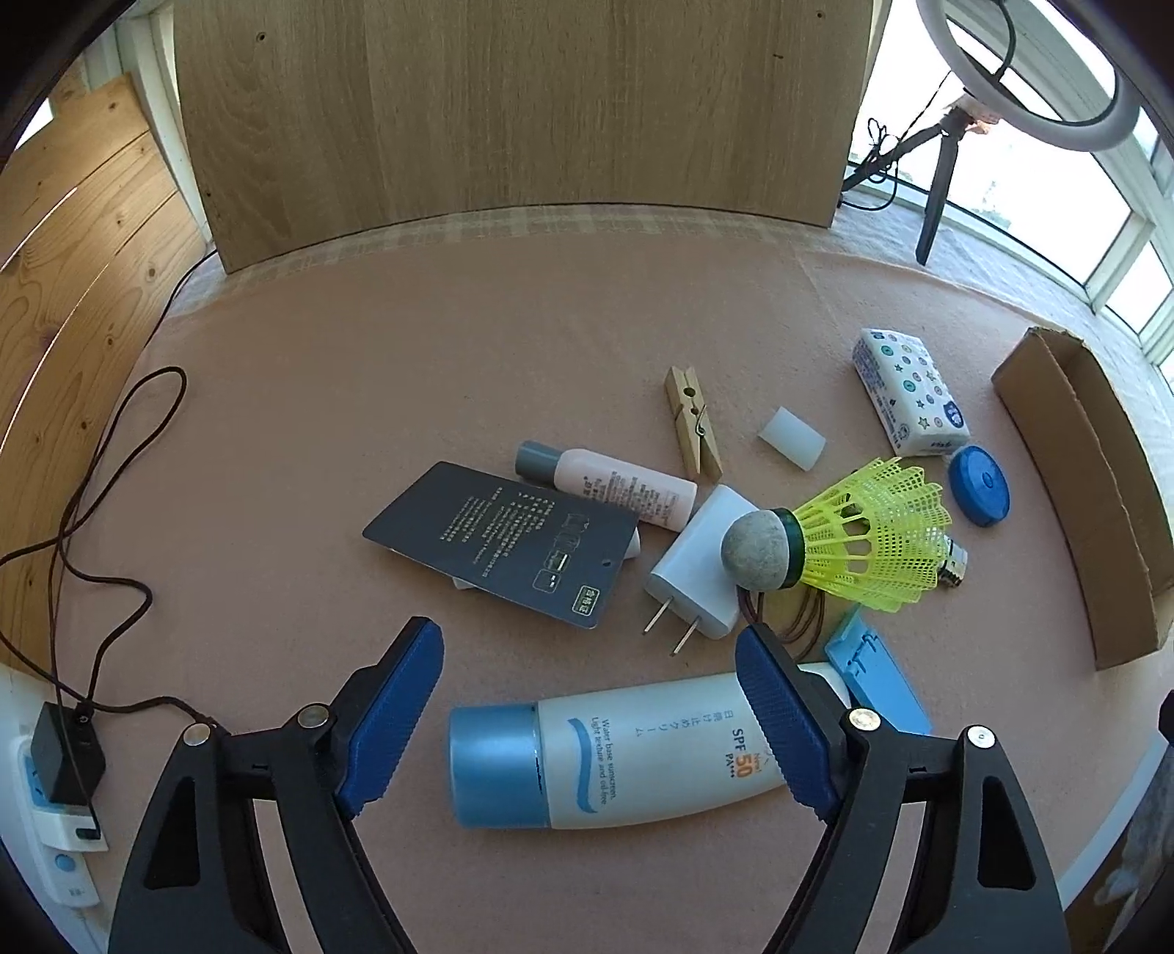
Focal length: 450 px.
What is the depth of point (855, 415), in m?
0.21
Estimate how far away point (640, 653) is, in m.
0.16
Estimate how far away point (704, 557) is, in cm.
15.2
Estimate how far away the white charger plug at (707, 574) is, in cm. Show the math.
True size ≈ 2.9 cm
Edge pixels: (670, 547), (737, 597)
Size in the image = √((737 - 670)² + (597 - 547)²) = 84 px
Depth = focal length · true size / size in the image = 450 · 2.9 / 84 = 15.5 cm
